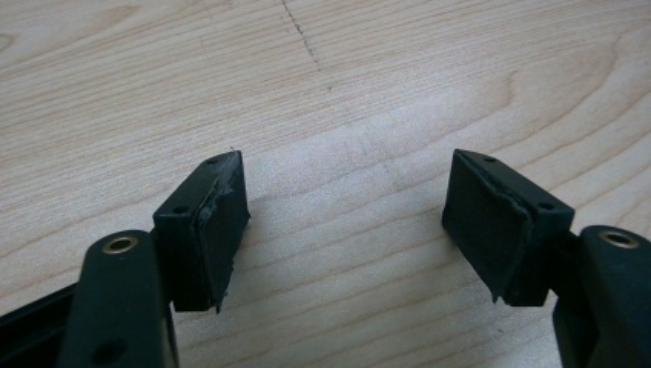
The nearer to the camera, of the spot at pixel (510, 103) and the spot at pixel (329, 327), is the spot at pixel (329, 327).
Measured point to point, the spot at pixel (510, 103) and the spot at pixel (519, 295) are 0.085 meters apart.
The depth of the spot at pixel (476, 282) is 0.099 meters.
